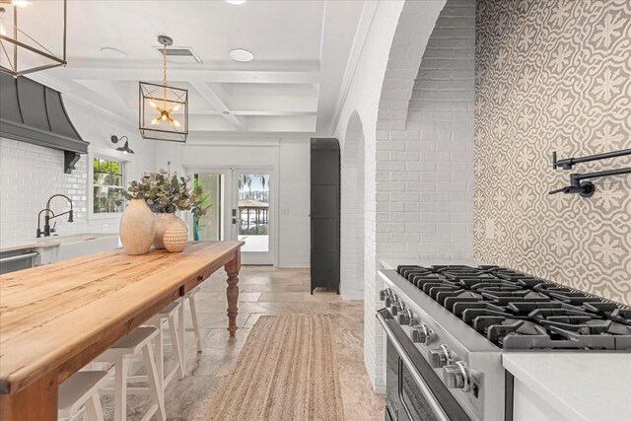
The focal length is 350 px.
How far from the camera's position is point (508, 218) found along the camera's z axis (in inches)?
79.4

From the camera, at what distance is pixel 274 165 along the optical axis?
7141 millimetres

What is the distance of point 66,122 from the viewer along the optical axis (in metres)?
4.38

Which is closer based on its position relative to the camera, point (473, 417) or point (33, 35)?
point (473, 417)

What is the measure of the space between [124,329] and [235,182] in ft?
20.4

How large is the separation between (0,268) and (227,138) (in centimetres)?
477

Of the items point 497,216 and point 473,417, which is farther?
point 497,216

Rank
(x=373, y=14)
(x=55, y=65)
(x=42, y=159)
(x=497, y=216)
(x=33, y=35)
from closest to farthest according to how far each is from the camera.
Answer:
1. (x=55, y=65)
2. (x=497, y=216)
3. (x=373, y=14)
4. (x=33, y=35)
5. (x=42, y=159)

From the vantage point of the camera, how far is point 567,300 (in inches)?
47.0

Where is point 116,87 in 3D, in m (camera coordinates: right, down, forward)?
(-2.87, -1.78, 5.06)

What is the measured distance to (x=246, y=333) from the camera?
3.41 m

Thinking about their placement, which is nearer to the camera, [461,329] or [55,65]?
[461,329]

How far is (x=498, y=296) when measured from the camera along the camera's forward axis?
4.01ft

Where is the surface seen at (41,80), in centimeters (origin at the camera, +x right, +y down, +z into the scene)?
(-307, -146, 392)

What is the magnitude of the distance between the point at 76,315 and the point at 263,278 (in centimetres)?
503

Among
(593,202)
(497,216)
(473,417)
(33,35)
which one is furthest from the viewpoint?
(33,35)

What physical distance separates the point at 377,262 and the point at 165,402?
1630 millimetres

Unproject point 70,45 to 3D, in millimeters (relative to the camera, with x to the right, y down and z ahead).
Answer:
(-2370, -1593, 3383)

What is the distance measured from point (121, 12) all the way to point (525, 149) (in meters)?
3.12

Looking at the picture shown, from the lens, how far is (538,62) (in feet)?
5.68

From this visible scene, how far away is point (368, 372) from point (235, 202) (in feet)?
17.5

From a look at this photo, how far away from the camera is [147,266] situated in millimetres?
1927

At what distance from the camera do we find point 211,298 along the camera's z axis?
185 inches
